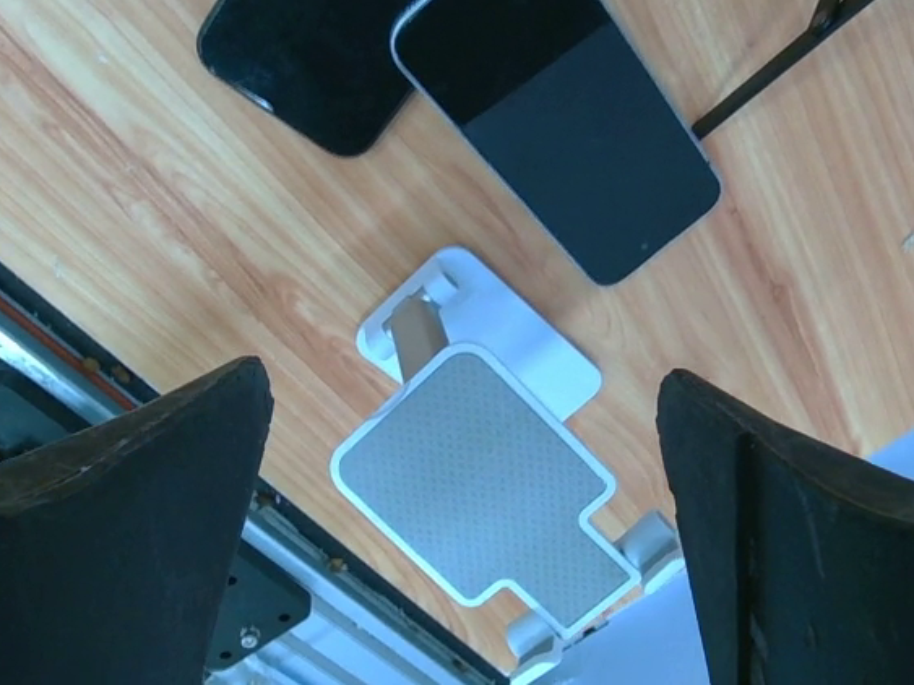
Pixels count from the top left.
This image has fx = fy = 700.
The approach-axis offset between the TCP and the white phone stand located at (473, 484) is 0.9cm.
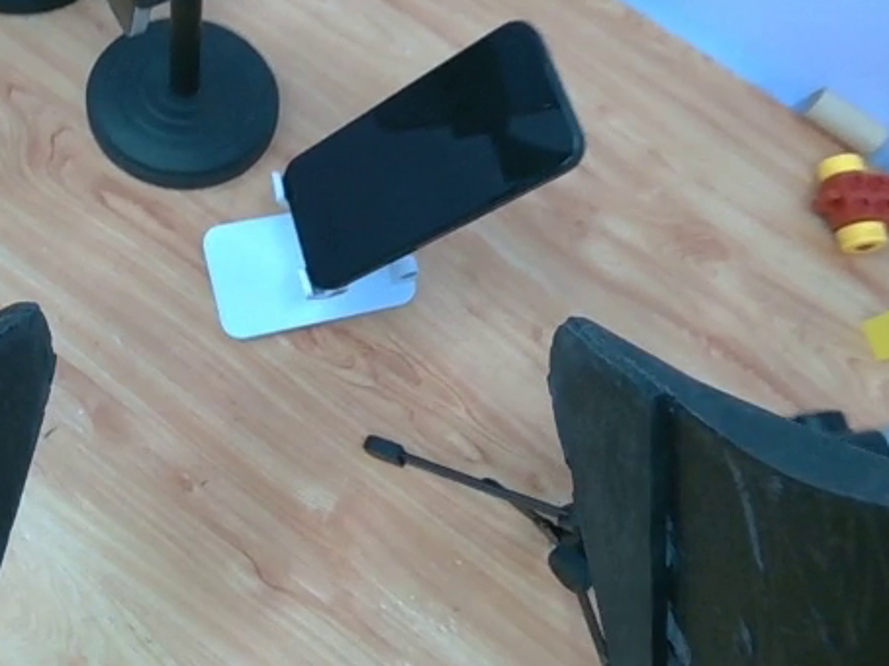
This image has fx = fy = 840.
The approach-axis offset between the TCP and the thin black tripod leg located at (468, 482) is 8.3cm.
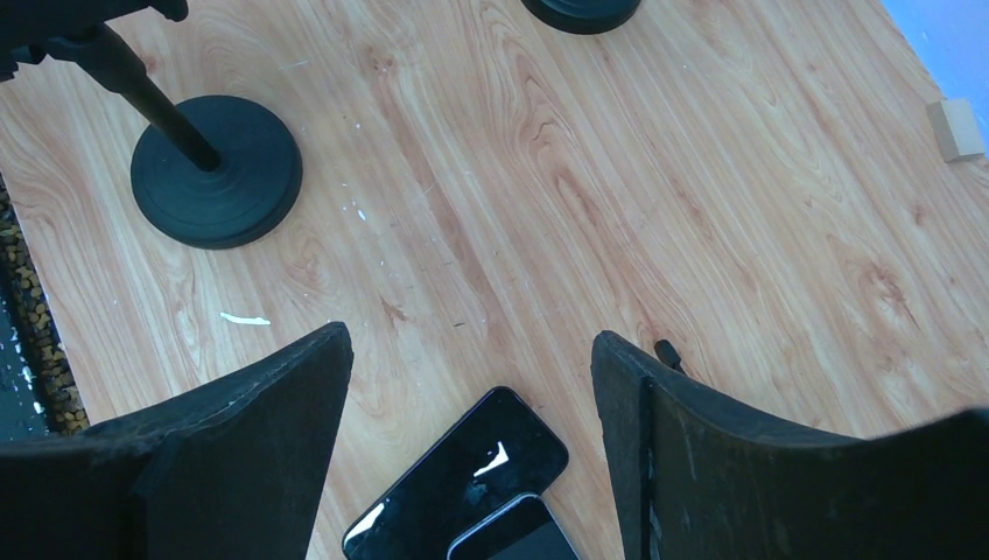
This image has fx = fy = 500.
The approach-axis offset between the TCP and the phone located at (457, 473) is 2.8cm.
